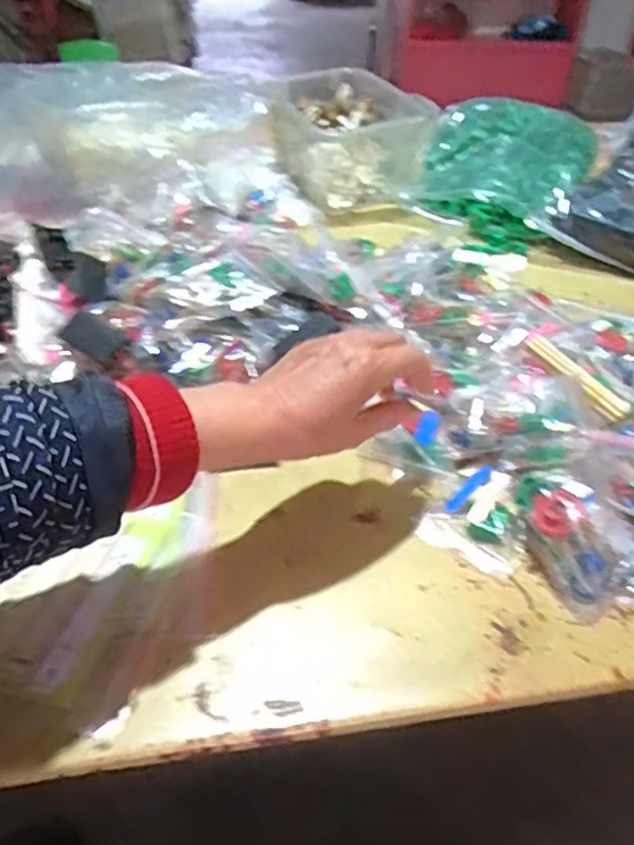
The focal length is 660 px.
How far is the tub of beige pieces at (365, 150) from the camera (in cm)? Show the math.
Opposite edges: (269, 113), (440, 113)
Real span ~ 25.7 cm
Span in the image = 440 - 269 = 171 px
Depth = focal length * real span / span in the image = 660 * 25.7 / 171 = 99.2 cm
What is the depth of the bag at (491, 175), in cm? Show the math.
Opposite edges: (445, 110), (585, 179)
Real span ~ 21.9 cm
Span in the image = sqrt((585 - 445)**2 + (179 - 110)**2) = 156 px
Depth = focal length * real span / span in the image = 660 * 21.9 / 156 = 92.7 cm
